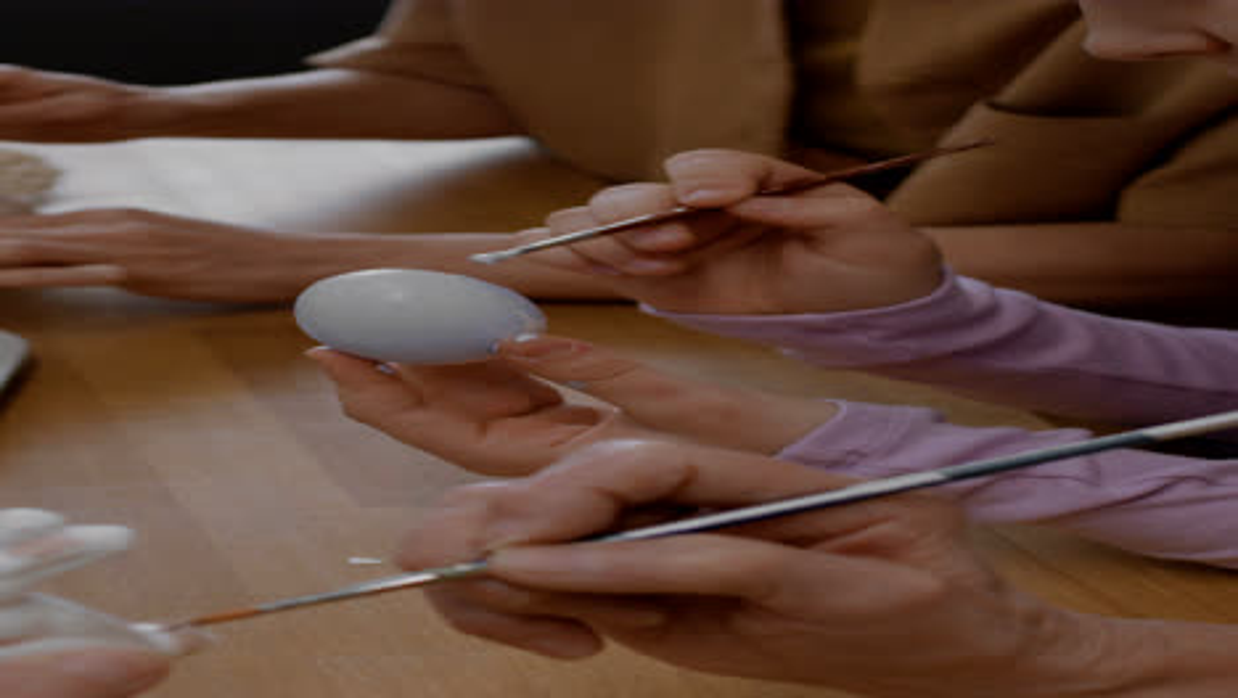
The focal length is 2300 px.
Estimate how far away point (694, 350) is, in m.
0.681
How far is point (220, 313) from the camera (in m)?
0.702
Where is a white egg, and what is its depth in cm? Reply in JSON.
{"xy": [413, 315], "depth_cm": 52.6}
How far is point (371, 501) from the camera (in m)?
0.567
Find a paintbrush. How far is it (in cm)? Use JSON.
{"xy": [686, 210], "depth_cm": 55.7}
